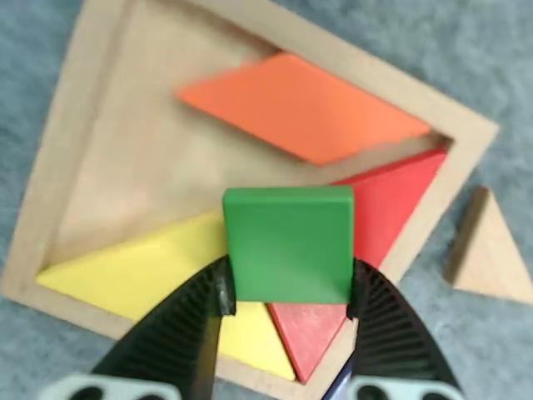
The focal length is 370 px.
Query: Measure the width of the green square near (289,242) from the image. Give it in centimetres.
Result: 3.5cm
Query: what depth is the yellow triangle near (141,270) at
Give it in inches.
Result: 4.8in
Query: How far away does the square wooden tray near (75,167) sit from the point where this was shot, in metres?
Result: 0.119m
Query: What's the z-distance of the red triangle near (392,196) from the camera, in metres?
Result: 0.115m
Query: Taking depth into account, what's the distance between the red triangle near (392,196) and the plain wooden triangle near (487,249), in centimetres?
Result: 3.7cm
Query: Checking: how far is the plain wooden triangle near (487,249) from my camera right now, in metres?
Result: 0.121m
